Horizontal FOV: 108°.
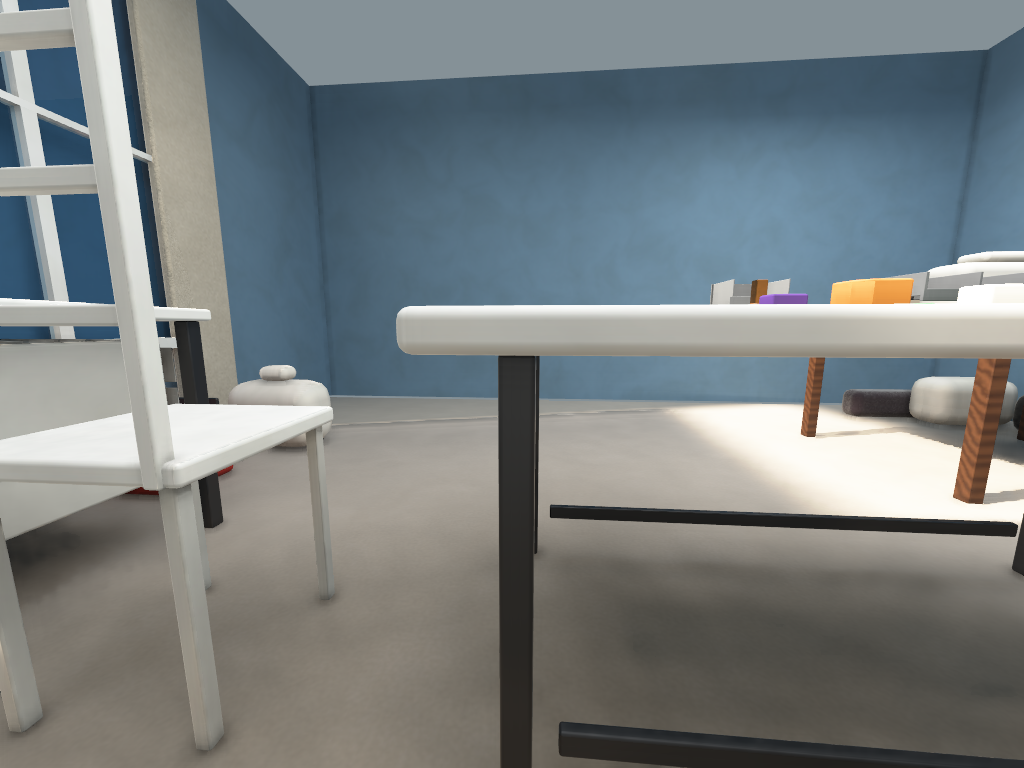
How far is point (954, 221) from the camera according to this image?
10.861 ft

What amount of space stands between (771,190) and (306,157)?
4.32 metres

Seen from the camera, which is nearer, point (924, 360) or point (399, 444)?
point (399, 444)

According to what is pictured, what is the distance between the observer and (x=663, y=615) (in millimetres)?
946

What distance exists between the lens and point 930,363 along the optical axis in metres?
3.50

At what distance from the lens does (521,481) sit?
0.46m

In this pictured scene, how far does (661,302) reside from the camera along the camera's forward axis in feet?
11.85

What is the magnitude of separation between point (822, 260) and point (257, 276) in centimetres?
489.4

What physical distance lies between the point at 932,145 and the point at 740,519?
4379 millimetres

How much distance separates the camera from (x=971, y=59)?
3.13 metres

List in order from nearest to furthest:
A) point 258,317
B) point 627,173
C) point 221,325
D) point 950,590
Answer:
point 950,590 < point 221,325 < point 258,317 < point 627,173

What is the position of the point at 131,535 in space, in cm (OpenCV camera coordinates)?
(-132.8, 52.9, 130.8)

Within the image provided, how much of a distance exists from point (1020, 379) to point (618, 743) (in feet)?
14.62

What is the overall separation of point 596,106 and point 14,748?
449.2 centimetres

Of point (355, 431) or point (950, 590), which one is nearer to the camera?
point (950, 590)

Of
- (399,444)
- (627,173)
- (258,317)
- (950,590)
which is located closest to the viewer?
(950,590)

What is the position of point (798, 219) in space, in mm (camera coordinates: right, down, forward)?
(2606, -1496, 3408)

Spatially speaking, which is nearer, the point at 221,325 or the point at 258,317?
the point at 221,325

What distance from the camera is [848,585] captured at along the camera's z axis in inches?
41.58

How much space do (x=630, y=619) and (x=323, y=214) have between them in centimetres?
422.7

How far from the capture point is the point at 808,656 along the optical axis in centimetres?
82.8

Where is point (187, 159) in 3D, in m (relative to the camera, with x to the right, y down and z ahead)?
(-1.932, -1.336, 2.231)

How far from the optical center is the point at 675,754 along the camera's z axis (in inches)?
20.09
